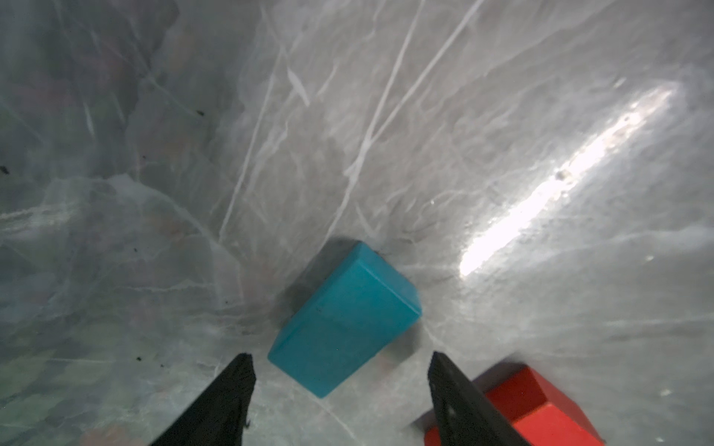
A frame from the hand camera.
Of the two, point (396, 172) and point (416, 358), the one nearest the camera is point (396, 172).
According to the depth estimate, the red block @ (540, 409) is 8.9 centimeters from the camera.
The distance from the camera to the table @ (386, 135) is 8.2 centimeters.
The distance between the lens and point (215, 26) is 8.0 centimeters.
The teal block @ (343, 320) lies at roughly 9.1 centimeters from the camera.
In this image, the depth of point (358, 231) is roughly 9.5 centimeters.
